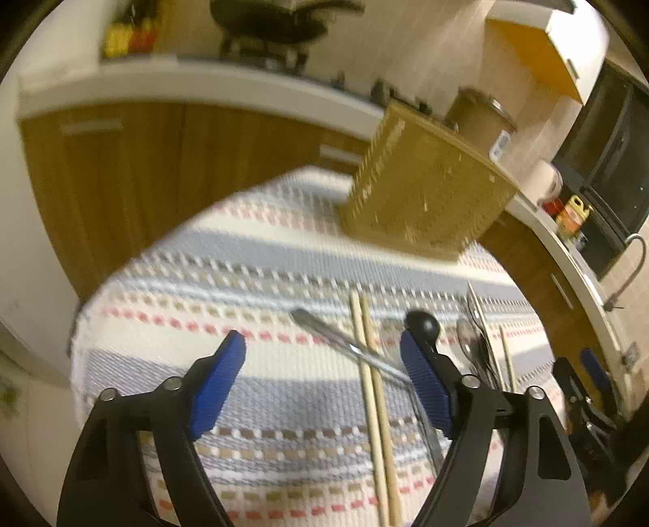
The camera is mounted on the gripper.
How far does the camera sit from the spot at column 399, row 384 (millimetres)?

160 mm.

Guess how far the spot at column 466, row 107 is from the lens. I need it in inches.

25.2 in.

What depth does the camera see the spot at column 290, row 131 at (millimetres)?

347 mm.

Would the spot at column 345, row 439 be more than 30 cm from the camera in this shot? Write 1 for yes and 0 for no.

0

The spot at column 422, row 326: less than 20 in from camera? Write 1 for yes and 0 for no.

1

